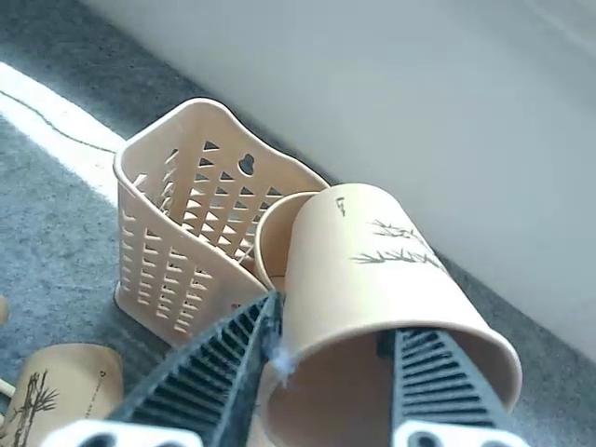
true distance the pale wall at (419,84) to point (108,73) - 298mm
the pale wall at (419,84) or point (152,212) nearer camera - point (152,212)
lens-to-point (40,127) distance - 357mm
